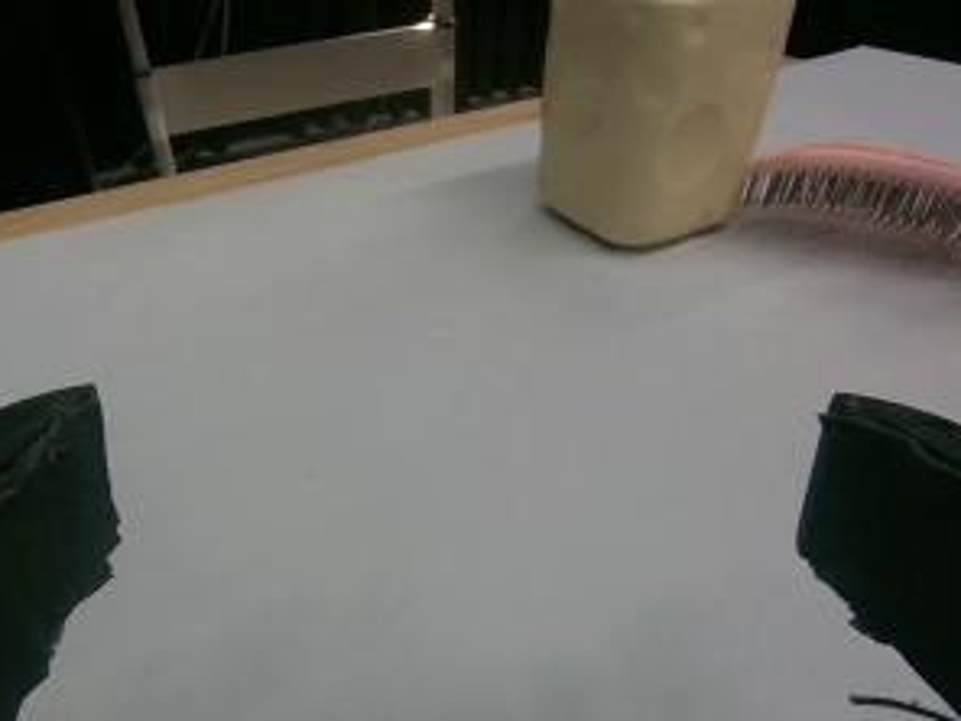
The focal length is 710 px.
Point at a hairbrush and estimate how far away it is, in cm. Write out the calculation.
Position in the image: (904, 196)
Opposite edges: (905, 239), (924, 156)
Size in pixels = √((924 - 905)² + (239 - 156)²) = 85 px
Actual size ≈ 3.8 cm
Distance from the camera = focal length · actual size / size in pixels = 710 · 3.8 / 85 = 31.7 cm
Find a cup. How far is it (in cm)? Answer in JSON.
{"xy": [660, 112], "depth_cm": 29.4}
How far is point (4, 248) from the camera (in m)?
0.376
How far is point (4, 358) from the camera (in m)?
0.294
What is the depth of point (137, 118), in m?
1.692
